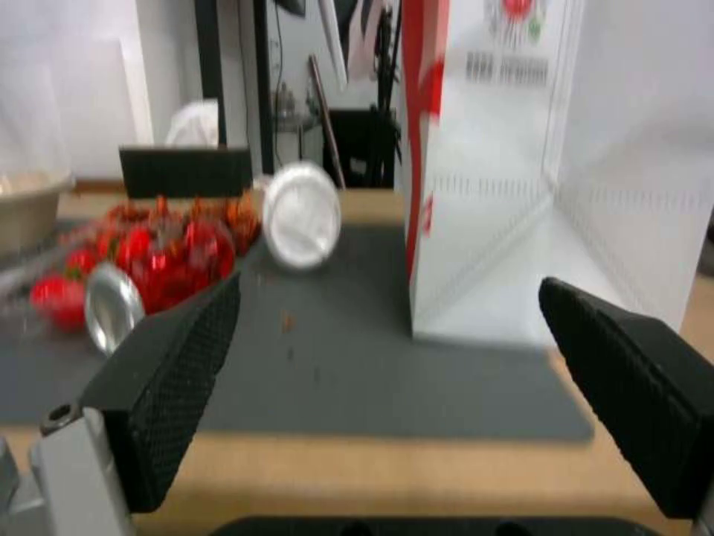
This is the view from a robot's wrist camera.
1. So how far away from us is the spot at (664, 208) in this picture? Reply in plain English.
The picture puts the spot at (664, 208) at a depth of 237 mm.
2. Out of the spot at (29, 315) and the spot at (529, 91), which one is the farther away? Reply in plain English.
Of the spot at (29, 315) and the spot at (529, 91), the one sitting further away is the spot at (29, 315).
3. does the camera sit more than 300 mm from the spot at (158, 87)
yes
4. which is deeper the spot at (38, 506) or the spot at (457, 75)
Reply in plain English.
Between the spot at (38, 506) and the spot at (457, 75), the more distant from the lens is the spot at (457, 75).
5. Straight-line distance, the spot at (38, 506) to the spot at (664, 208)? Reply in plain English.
The vector from the spot at (38, 506) to the spot at (664, 208) has a length of 318 mm.
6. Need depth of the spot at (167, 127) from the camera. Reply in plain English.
In camera coordinates, the spot at (167, 127) has a depth of 854 mm.
